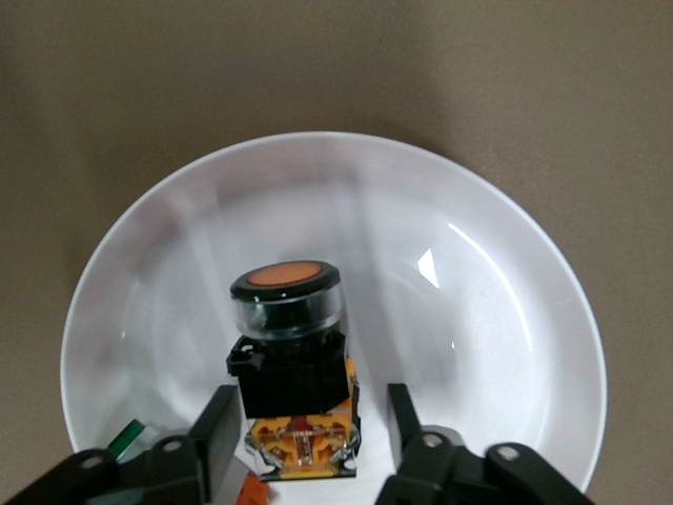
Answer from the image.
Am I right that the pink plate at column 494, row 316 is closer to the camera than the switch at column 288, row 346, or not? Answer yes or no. No
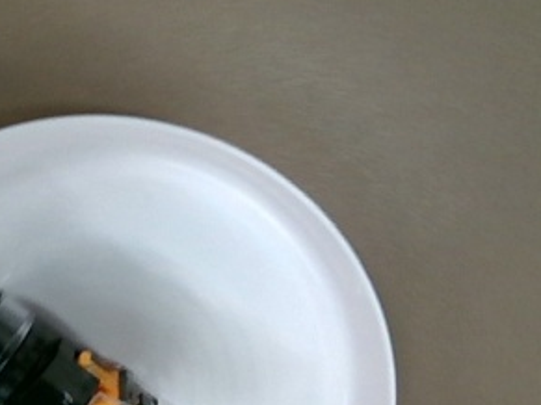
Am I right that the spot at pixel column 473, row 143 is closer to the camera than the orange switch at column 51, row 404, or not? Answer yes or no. No
